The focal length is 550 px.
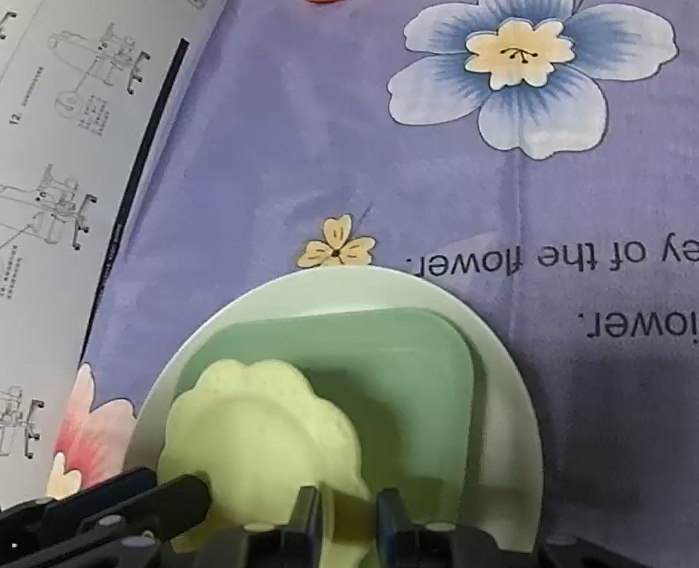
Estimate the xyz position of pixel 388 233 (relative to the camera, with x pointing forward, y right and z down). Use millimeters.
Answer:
(264, 19, -24)

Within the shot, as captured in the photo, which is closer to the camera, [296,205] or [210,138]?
[296,205]

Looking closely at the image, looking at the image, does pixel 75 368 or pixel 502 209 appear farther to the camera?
pixel 75 368

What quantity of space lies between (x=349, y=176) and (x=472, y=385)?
14.8cm

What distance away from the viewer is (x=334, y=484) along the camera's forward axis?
5.86 inches

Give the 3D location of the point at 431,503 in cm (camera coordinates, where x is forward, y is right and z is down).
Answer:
(18.0, 2.9, 7.6)

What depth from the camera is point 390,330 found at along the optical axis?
0.217 metres

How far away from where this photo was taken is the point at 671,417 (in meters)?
0.169

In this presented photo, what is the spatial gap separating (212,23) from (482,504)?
477mm

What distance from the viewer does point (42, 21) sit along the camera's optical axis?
13.76 inches

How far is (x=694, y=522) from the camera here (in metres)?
0.147

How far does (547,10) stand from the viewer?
301 millimetres

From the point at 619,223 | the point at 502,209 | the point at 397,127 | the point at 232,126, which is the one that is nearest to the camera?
the point at 619,223

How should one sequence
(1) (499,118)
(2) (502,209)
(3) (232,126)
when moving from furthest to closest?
(3) (232,126)
(1) (499,118)
(2) (502,209)

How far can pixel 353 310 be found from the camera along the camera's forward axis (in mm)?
229

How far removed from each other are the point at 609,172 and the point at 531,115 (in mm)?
56

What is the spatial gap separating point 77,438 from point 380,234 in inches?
8.53

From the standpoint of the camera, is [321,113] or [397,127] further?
[321,113]

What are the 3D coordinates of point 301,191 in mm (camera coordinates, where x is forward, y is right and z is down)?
(305, -27, -52)

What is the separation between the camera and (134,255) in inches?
13.60

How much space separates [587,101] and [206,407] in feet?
0.755

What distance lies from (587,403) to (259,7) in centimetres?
40.9

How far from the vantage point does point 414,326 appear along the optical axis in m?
0.212
